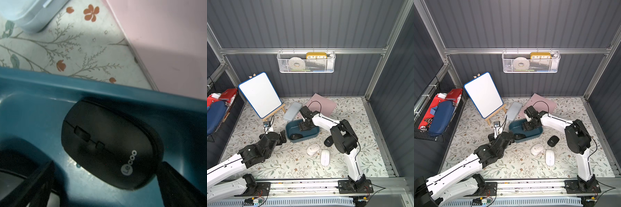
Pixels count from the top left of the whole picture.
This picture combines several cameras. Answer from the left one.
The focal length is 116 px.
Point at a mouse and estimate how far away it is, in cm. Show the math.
Location: (111, 143)
Endpoints: (62, 125), (157, 166)
Apparent size = √((157 − 62)² + (166 − 125)²) = 103 px
True size ≈ 9.1 cm
Distance = focal length × true size ÷ apparent size = 116 × 9.1 ÷ 103 = 10.2 cm
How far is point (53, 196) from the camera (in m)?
0.119
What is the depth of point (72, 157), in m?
0.111
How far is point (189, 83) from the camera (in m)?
0.108
